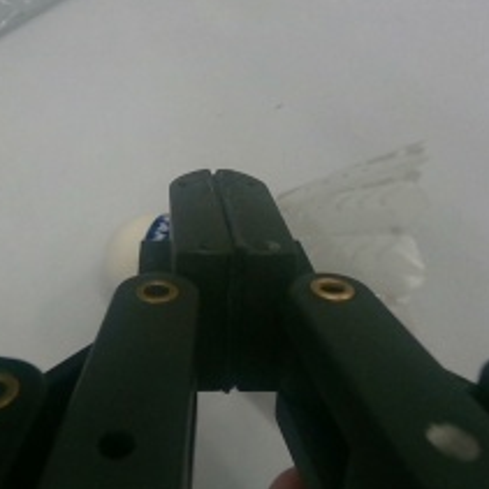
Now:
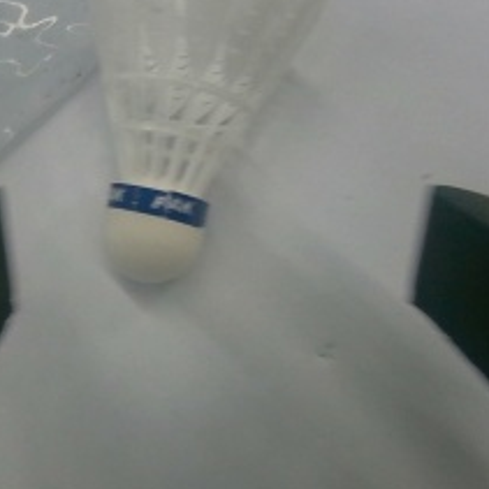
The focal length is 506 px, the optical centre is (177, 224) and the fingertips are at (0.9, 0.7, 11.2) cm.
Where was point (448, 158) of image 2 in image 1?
[298, 95]
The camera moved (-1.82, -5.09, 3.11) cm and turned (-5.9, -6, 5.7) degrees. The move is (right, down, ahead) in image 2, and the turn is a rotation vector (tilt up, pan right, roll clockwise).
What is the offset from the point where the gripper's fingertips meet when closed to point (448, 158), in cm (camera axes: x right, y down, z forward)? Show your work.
In image 1: (298, 95)
Lens distortion: small
Without the rotation = (298, 95) rotated by (5.9, 6, -5.7) degrees = (344, 18)
Shift in y = 18 − 158 = -140 px
Pixels from centre = 18 − 224 = -206 px
Depth = (focal length × move down − pixels from centre × move ahead) / shift = (506 × (-5.09) − (-206) × 3.11) / (-140) = (-2575.54 − (-640.66)) / (-140) = -1934.88 / (-140) = 13.8 cm
Right of the camera = (x − centre x) × depth / focal length = (448 − 177) × 13.8 / 506 = 7.4 cm
Down from the camera = (y − centre y) × depth / focal length = (158 − 224) × 13.8 / 506 = -1.8 cm
Offset = (right, down, depth) − fingertips = (7.4, -1.8, 13.8) − (0.9, 0.7, 11.2) = (6.5, -2.5, 2.6) cm
Would the fingertips close on that exact spot? no
